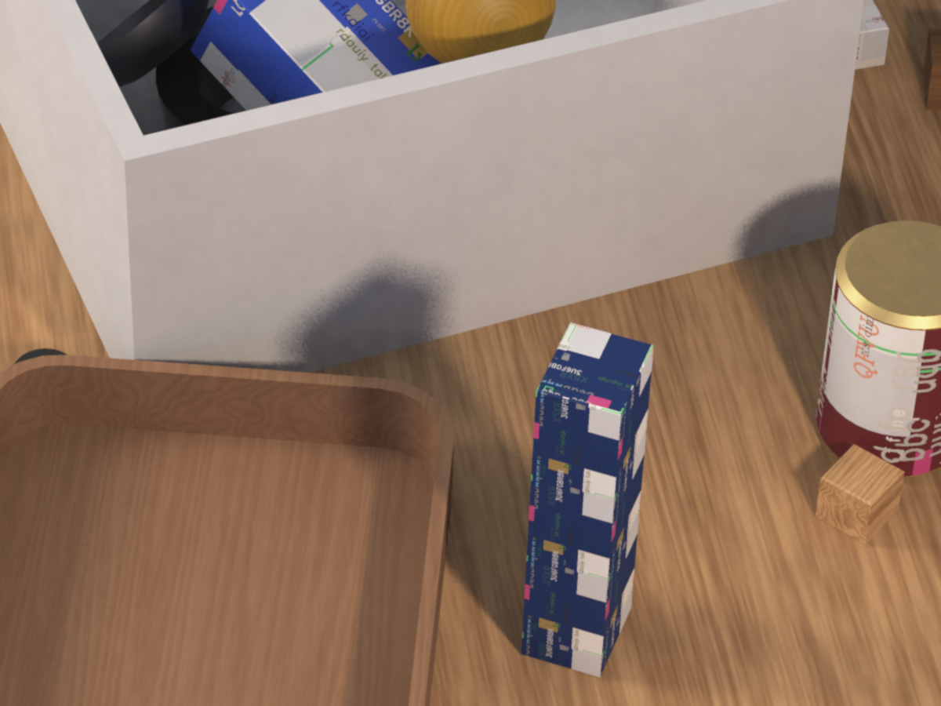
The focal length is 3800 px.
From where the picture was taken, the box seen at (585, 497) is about 1.68 m away.
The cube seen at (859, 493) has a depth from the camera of 1.81 m.
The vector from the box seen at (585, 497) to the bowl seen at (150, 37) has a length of 0.39 m.
